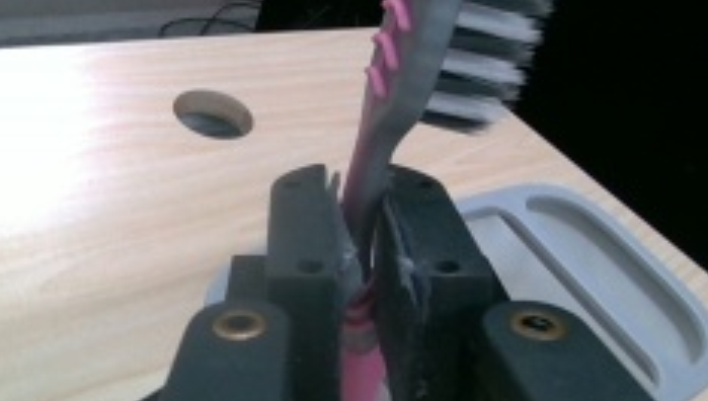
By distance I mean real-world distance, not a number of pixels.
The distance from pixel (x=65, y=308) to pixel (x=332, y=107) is 240 mm.
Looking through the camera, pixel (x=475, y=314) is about 81 mm away.
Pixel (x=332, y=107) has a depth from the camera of 447 mm.
